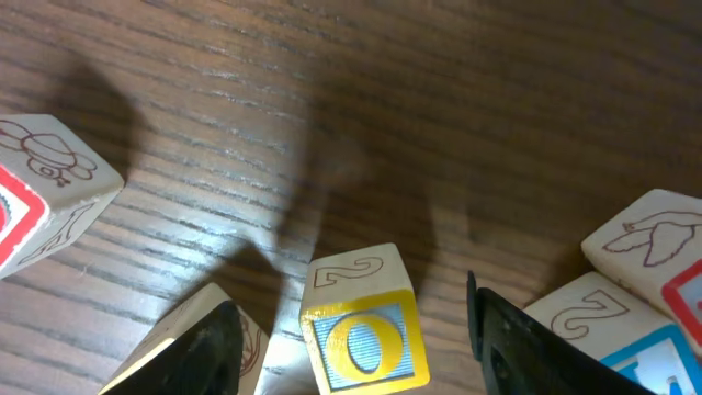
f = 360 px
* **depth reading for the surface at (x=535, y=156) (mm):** 112
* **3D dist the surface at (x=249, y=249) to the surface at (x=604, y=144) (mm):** 119
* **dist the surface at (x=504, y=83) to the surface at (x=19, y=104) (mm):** 145
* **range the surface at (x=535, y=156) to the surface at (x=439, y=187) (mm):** 32
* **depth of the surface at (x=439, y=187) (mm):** 114
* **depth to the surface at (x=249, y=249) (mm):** 117
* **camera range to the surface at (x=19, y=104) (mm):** 104
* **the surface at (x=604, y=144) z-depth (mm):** 111
